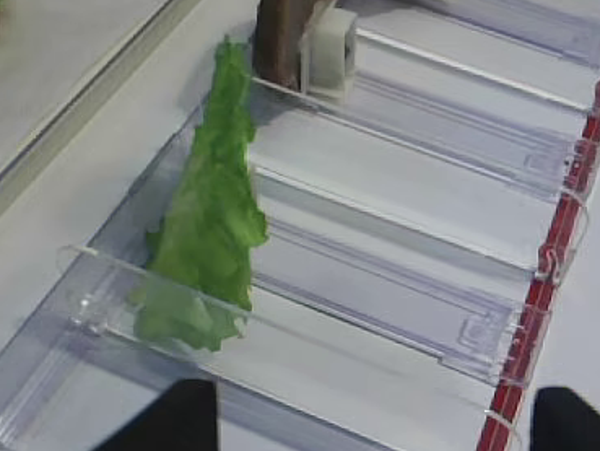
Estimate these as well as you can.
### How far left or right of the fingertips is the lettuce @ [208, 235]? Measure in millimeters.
left by 59mm

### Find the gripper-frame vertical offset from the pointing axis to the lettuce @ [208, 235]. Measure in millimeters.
down by 25mm

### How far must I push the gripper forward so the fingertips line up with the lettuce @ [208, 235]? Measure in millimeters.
154mm

